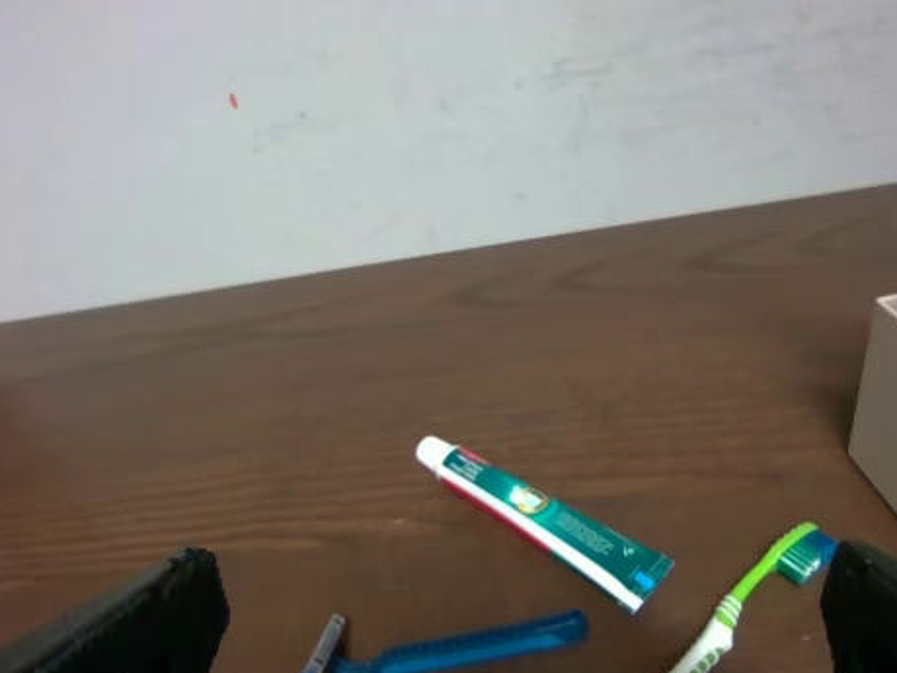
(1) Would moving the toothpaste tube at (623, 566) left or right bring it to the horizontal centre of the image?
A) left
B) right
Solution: A
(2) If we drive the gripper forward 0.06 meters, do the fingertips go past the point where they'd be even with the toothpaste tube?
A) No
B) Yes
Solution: A
